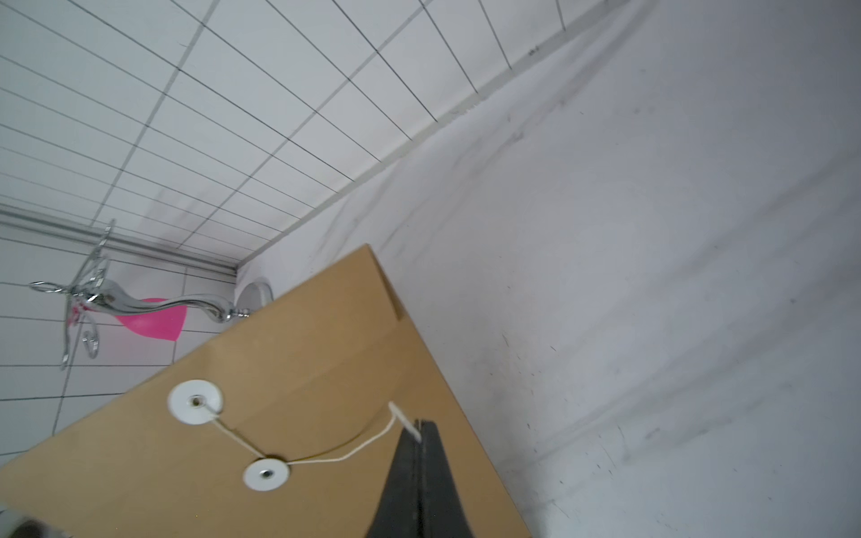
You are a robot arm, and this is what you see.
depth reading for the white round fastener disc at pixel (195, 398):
6.4 in.
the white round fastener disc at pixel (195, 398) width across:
1.1 in.
